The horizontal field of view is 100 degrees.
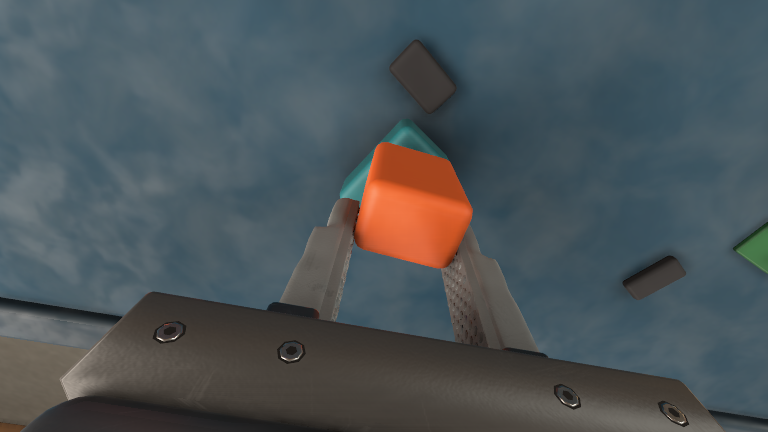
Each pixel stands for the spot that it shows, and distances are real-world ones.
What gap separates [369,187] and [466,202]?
1.39 inches

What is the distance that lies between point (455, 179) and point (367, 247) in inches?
1.88

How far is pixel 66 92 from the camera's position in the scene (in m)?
0.20

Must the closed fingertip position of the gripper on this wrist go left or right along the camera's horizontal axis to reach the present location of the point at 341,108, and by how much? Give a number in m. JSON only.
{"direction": "left", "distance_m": 0.033}

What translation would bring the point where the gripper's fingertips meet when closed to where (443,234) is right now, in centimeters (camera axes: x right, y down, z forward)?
(1.4, 0.1, -3.4)

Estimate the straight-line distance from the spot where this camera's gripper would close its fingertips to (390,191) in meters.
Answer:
0.04

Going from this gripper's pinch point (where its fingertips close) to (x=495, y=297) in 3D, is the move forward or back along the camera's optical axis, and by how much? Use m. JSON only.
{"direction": "back", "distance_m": 0.051}

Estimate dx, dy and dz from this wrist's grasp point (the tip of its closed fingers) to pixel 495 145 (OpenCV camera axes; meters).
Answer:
(0.062, -0.049, 0.051)

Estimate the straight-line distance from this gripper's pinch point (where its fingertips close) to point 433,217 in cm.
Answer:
3.9

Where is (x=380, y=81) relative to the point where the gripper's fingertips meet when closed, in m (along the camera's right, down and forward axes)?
(-0.010, -0.083, 0.036)

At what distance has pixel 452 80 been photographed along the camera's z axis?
187 mm

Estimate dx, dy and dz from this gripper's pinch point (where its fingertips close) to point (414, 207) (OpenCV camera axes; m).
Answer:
(0.003, -0.008, -0.039)

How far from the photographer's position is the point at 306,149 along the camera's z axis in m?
0.21

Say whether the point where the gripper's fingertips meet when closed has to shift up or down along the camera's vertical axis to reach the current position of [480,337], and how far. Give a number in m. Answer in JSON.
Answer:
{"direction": "down", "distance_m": 0.028}

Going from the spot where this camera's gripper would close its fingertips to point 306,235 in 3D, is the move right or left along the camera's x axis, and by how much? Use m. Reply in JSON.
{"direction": "left", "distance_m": 0.064}

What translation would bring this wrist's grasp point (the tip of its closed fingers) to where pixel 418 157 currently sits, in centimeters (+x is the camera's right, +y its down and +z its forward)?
(0.8, -3.2, -0.2)

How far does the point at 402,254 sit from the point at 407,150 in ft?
0.19

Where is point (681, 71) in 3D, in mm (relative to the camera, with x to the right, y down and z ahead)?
(166, -81, 181)

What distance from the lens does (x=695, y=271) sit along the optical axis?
0.24m

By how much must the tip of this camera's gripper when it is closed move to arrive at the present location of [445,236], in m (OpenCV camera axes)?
(0.015, 0.002, -0.034)
